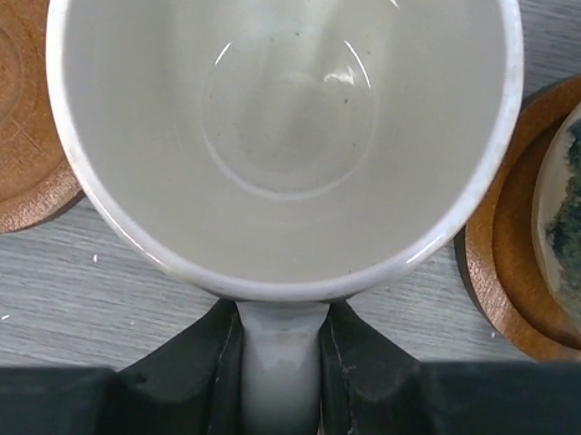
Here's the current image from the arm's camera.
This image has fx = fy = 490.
viewer distance to the point at (186, 384) (m)	0.071
viewer distance to the point at (272, 259) (m)	0.101
viewer distance to the point at (74, 334) (m)	0.184
